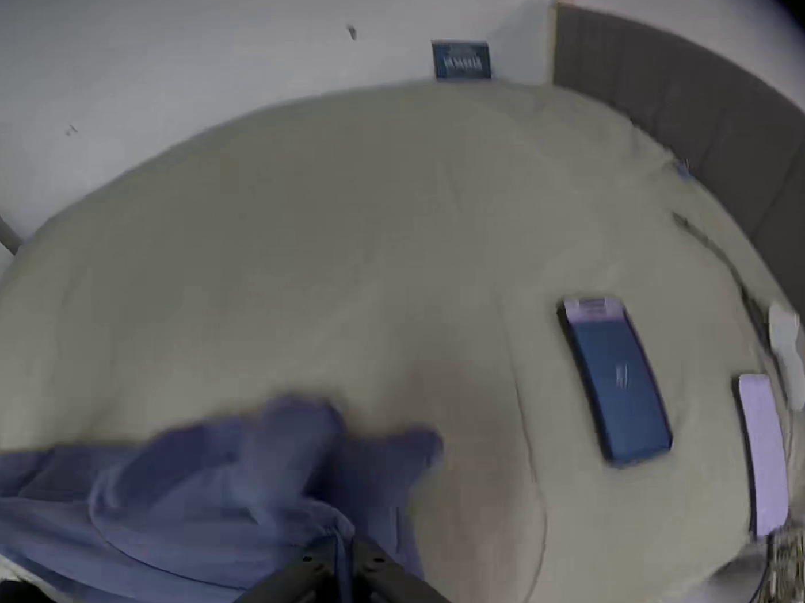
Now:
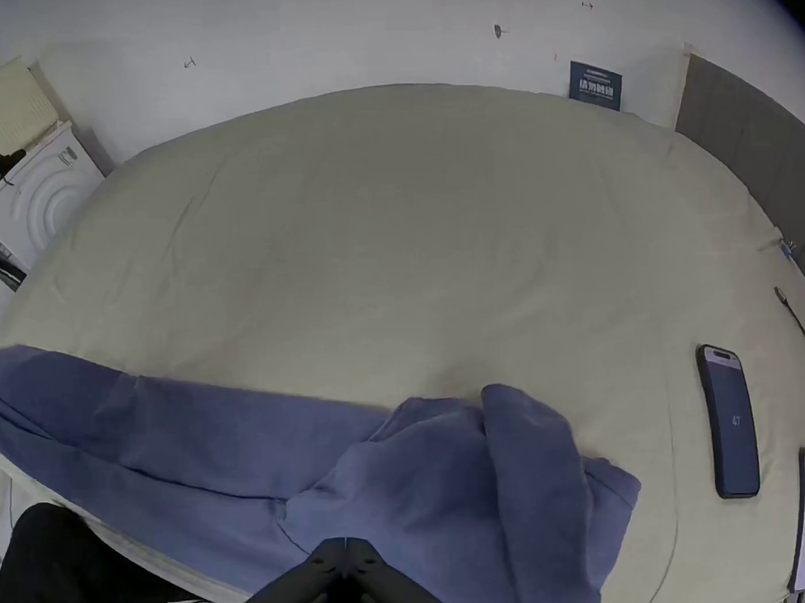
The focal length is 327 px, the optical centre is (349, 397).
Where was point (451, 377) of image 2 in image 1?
[263, 400]
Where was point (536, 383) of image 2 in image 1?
[345, 386]
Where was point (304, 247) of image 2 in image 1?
[152, 303]
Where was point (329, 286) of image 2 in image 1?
[169, 337]
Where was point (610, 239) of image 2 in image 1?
[441, 209]
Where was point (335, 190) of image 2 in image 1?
[180, 238]
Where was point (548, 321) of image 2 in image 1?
[359, 317]
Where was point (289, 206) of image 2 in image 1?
[144, 264]
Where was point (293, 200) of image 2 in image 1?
[147, 257]
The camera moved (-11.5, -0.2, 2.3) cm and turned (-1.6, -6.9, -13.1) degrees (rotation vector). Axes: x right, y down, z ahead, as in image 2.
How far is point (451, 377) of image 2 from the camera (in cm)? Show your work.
Match in image 1: (263, 400)
Lens distortion: small
Without the rotation = (263, 400) rotated by (1.6, 6.9, 13.1) degrees = (306, 376)
Shift in x = 306 - 451 = -145 px
Pixels from centre = 306 - 349 = -43 px
Depth = (focal length · move right - pixels from centre · move ahead) / shift = (327 · (-11.5) - (-43) · 2.3) / (-145) = (-3760.5 - (-98.9)) / (-145) = -3661.6 / (-145) = 25.3 cm
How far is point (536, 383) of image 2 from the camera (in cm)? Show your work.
Match in image 1: (345, 386)
Lens distortion: too large to triangulate
Estimated depth ≈ 22.7 cm
